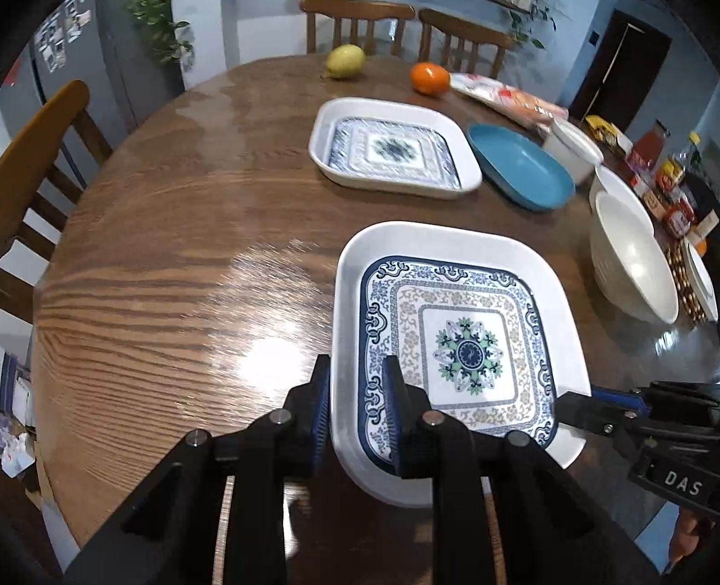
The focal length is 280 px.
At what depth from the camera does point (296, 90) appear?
0.324m

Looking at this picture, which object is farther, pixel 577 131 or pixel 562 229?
pixel 577 131

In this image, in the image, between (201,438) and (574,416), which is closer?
(201,438)

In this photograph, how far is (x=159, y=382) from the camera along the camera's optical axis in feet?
0.443

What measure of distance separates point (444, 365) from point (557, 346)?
8.5 centimetres

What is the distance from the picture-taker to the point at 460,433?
0.233 ft

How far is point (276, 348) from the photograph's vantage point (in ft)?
0.513

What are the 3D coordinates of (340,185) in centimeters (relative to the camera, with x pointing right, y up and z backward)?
(-1.6, 9.1, -22.6)

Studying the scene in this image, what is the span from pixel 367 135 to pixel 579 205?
0.950 ft

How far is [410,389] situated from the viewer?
98 mm

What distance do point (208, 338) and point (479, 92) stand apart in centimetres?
50.8

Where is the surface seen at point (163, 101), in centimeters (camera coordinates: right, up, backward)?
(-87.3, 84.3, -78.3)

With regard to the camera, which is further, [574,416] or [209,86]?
[209,86]

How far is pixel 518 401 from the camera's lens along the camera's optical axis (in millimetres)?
136

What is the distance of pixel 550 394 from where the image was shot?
0.451 ft

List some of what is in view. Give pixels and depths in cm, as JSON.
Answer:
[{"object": "flat snack packet", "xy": [506, 98], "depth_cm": 32.7}, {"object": "yellow lemon", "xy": [344, 61], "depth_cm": 31.1}]

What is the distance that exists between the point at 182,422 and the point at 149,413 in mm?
26

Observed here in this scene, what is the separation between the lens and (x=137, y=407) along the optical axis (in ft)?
0.408
